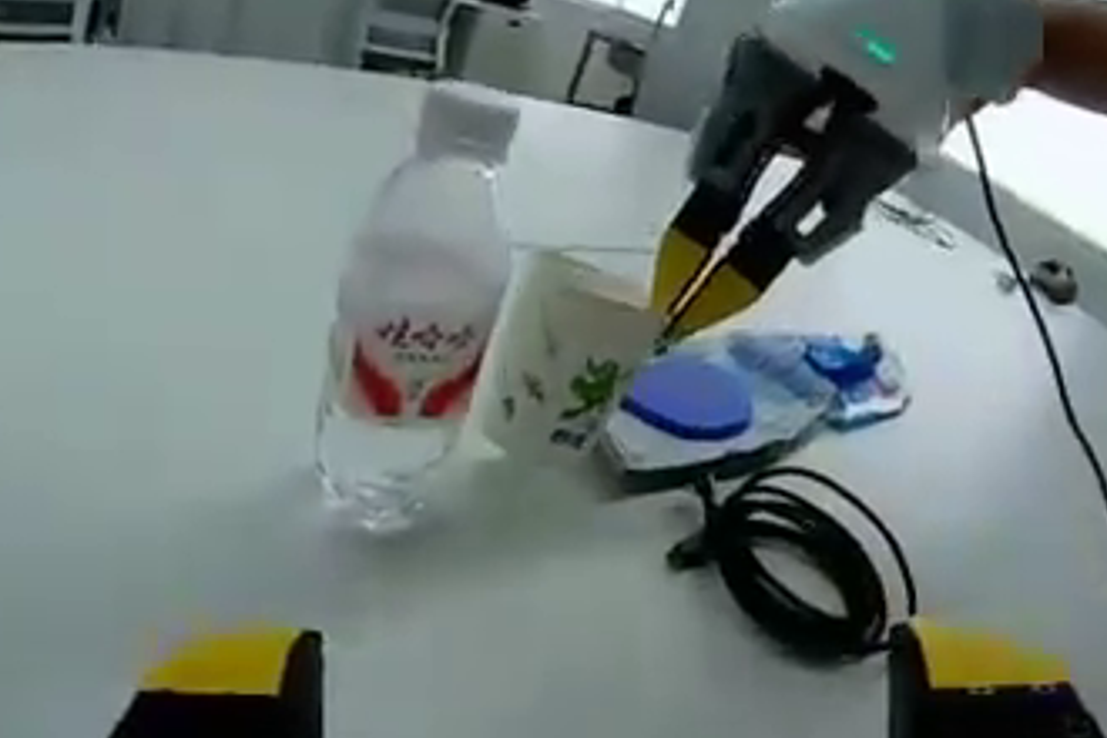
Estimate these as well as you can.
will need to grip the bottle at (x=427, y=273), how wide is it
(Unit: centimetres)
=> That'd be about 5.5 centimetres.
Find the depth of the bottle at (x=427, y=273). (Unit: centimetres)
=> The camera is 22.2 centimetres from the bottle at (x=427, y=273).
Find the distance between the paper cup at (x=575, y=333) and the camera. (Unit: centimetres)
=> Around 28.0 centimetres.
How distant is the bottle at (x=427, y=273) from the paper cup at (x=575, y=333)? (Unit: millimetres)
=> I get 76 millimetres.
